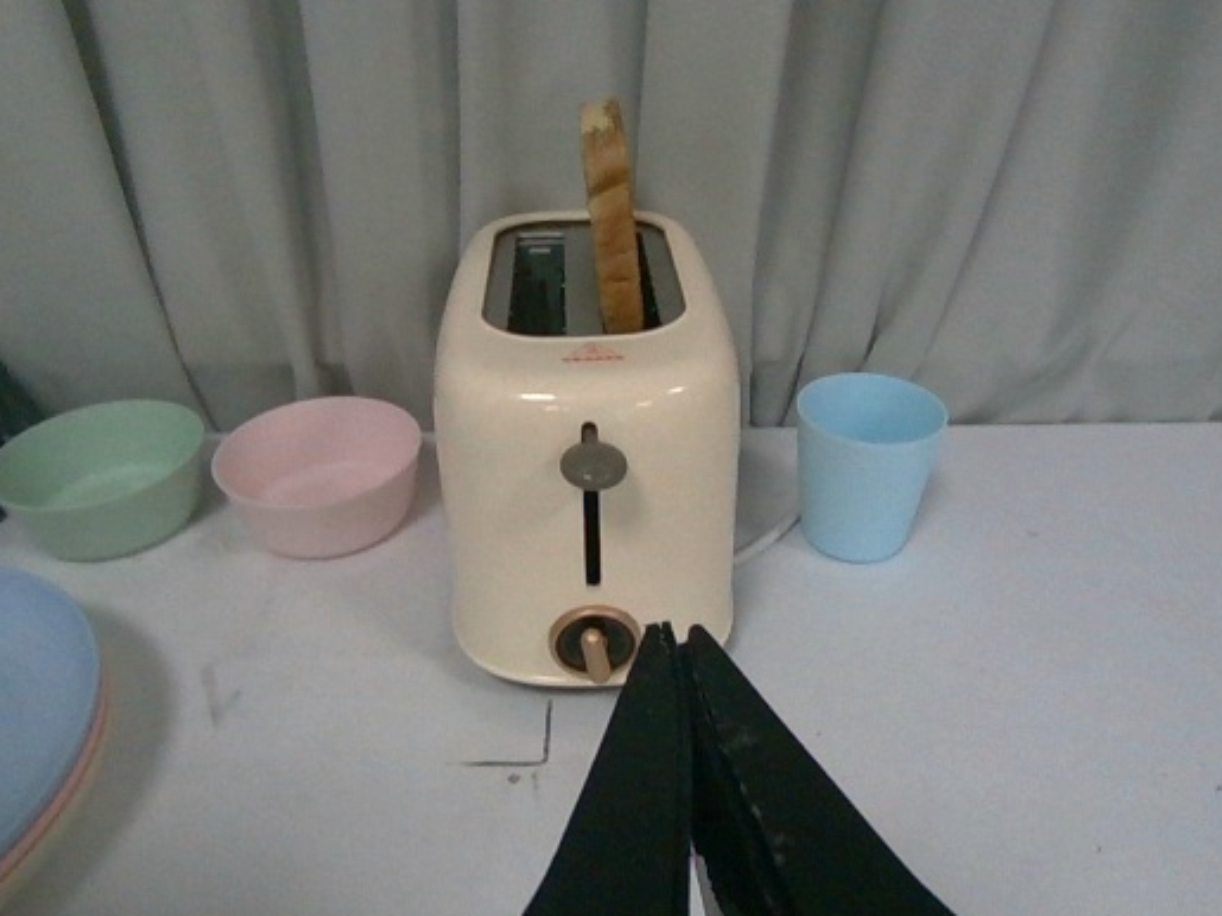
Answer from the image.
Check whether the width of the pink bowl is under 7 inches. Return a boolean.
true
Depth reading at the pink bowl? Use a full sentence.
The pink bowl appears at a camera distance of 23.2 inches.
